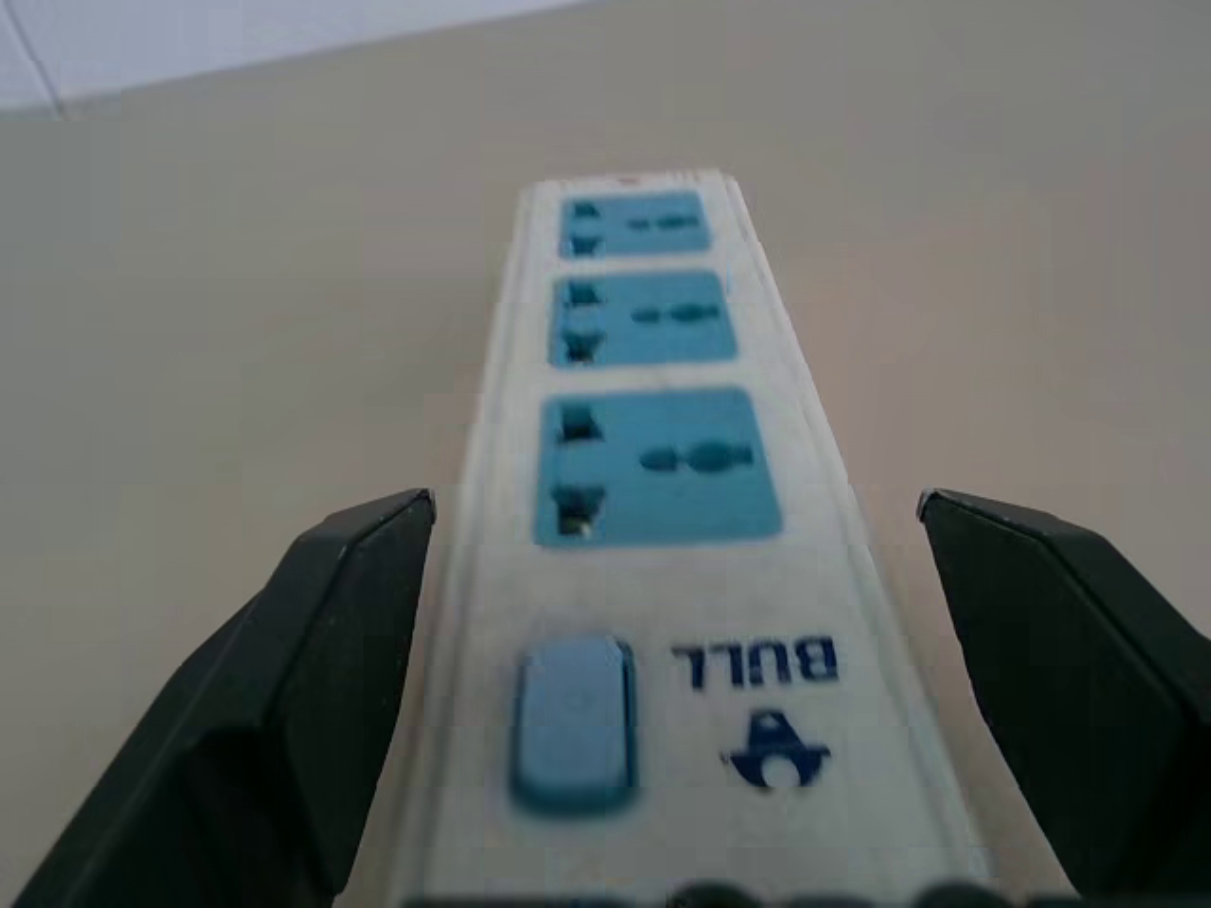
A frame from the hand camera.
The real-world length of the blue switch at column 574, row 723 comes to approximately 1.8 cm.
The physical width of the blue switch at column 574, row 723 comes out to 1.2 cm.
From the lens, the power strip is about 7.8 cm away.
